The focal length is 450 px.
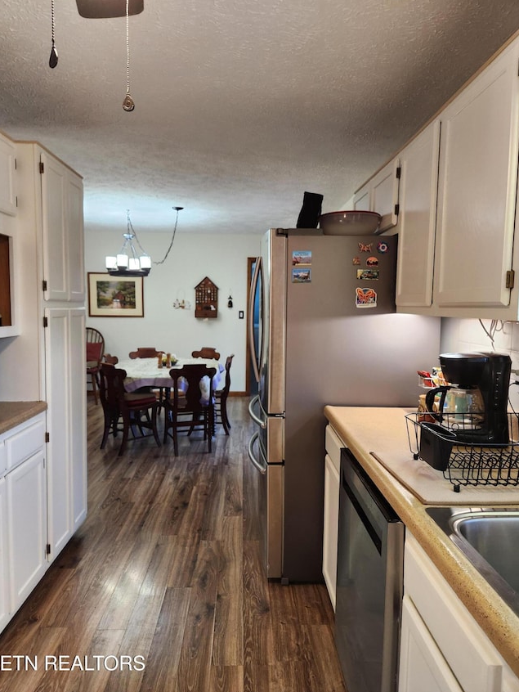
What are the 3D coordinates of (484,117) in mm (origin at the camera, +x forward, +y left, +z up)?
(1374, -693, 704)

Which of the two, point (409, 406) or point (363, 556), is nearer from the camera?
point (363, 556)

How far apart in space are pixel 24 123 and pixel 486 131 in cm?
251

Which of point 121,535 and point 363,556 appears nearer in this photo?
point 363,556

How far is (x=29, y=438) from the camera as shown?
208cm

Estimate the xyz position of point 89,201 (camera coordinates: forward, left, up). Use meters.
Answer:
(4.71, 1.80, 1.53)

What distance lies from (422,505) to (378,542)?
22 centimetres

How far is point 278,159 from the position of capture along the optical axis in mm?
3238

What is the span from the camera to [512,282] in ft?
4.09

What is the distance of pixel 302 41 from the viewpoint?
5.79 feet

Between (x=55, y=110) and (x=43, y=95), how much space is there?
0.20 meters

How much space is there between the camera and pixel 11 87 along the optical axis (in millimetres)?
2164

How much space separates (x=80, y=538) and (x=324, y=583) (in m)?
1.52

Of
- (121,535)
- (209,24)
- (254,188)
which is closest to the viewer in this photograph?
(209,24)

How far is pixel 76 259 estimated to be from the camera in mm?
2644

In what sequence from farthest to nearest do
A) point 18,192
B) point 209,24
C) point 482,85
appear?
1. point 18,192
2. point 209,24
3. point 482,85

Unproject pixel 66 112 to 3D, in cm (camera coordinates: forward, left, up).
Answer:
(248, 108, 130)

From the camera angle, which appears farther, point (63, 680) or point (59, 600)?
point (59, 600)

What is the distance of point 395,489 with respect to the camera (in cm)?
129

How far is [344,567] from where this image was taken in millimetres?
1743

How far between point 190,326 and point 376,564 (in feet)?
19.4

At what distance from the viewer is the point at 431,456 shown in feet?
4.59

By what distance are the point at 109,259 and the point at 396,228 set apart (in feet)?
11.8
